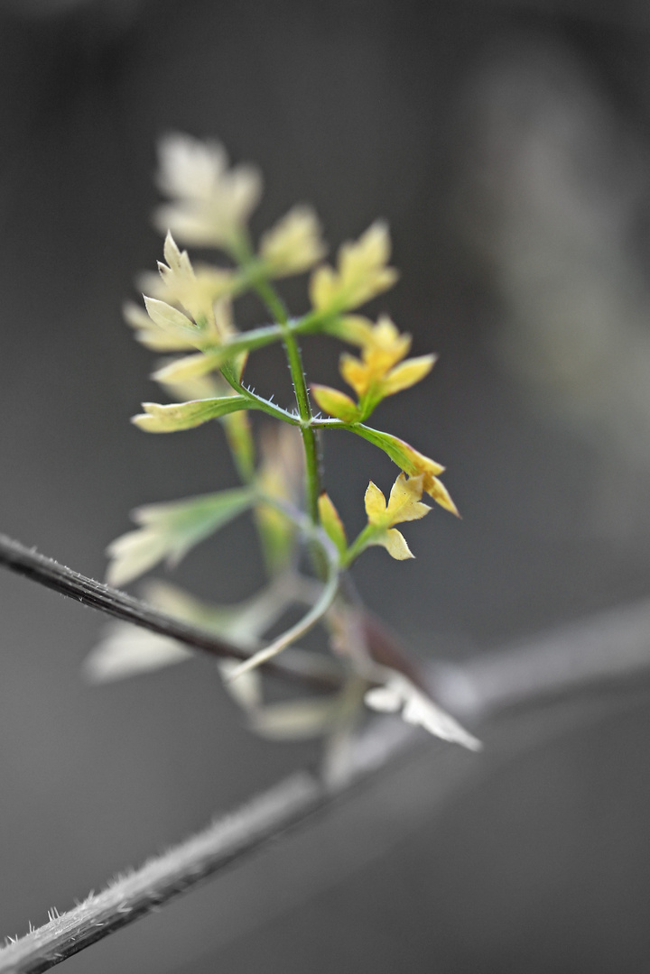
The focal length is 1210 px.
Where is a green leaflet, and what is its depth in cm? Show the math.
Position in the image: (172, 532)
Edge pixels: (108, 569), (250, 489)
Size in the image = sqrt((250 - 108)^2 + (569 - 489)^2) = 163 px
Actual size ≈ 1.4 cm
Depth = focal length * actual size / size in the image = 1210 * 1.4 / 163 = 10.4 cm
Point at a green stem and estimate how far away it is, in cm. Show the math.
Position in the image: (295, 372)
Edge pixels: (245, 236), (317, 523)
Size in the image = sqrt((317 - 245)^2 + (523 - 236)^2) = 296 px
Actual size ≈ 2.2 cm
Depth = focal length * actual size / size in the image = 1210 * 2.2 / 296 = 9.0 cm
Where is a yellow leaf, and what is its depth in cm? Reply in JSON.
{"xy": [355, 272], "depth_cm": 9.6}
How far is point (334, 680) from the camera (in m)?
0.118
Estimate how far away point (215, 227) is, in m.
0.119
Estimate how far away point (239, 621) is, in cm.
12.1
